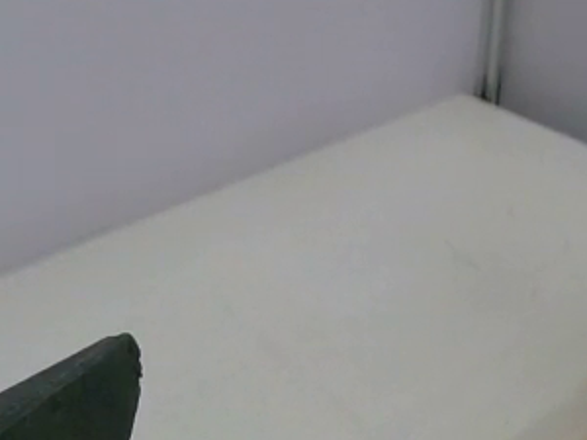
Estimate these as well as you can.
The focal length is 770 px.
Checking: how far is the point at column 390, row 399 from my camera right now in cm? Digits only.
Answer: 58.1
Quick one: depth of the point at column 118, row 65 in cm? Digits only.
Answer: 74.4
Tell me the distance between the point at column 175, row 376 and the point at column 116, row 241. (in cm) Digits only.
Answer: 21.4
